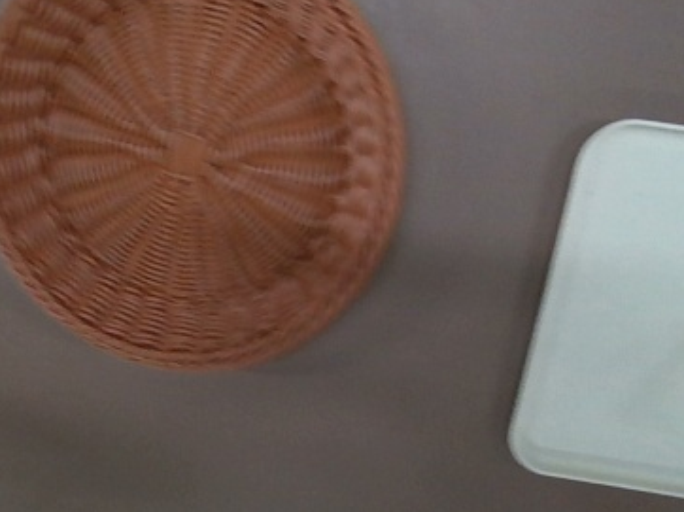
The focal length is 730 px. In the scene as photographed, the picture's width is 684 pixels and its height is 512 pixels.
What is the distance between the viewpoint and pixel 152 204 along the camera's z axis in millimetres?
529

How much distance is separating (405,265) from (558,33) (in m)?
0.182

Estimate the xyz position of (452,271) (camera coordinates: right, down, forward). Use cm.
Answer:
(7.9, 1.2, 54.2)

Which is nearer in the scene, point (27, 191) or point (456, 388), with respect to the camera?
point (27, 191)

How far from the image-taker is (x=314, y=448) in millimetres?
577

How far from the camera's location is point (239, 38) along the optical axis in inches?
19.72

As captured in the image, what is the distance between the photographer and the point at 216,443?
58.0 cm

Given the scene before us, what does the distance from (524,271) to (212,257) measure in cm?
22.5

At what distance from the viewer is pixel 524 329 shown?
54.9cm

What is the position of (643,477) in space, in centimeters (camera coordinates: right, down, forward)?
(22.9, 17.0, 56.9)

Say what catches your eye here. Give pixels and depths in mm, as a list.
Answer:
- tray (647, 293): 539 mm

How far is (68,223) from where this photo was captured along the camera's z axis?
533mm

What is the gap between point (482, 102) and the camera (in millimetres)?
516

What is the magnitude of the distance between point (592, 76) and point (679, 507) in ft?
1.089

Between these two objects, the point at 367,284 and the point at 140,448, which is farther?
the point at 140,448

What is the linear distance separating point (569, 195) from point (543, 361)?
12.2 centimetres

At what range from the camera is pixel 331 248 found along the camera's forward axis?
0.510 meters

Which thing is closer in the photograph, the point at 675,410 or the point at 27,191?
the point at 27,191
